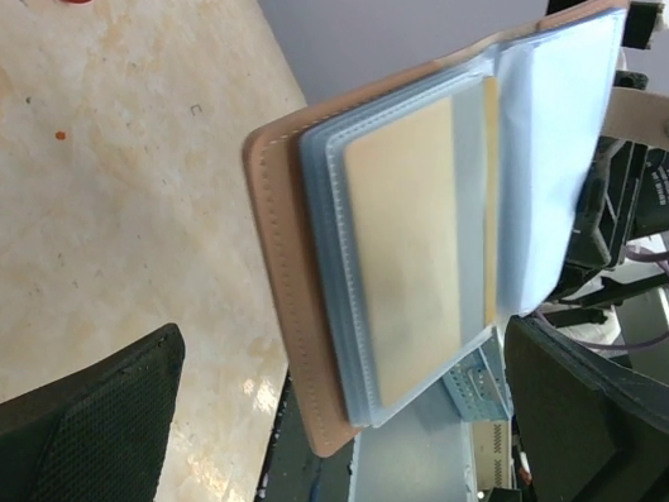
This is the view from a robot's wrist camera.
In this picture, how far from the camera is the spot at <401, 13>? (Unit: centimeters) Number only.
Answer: 67.3
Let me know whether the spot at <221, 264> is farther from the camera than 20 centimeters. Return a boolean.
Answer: True
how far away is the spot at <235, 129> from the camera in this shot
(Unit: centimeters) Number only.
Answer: 48.5
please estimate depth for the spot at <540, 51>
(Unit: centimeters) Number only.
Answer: 15.1
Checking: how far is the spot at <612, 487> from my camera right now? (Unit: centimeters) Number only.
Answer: 8.8
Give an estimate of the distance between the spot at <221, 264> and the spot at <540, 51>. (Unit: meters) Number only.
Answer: 0.294
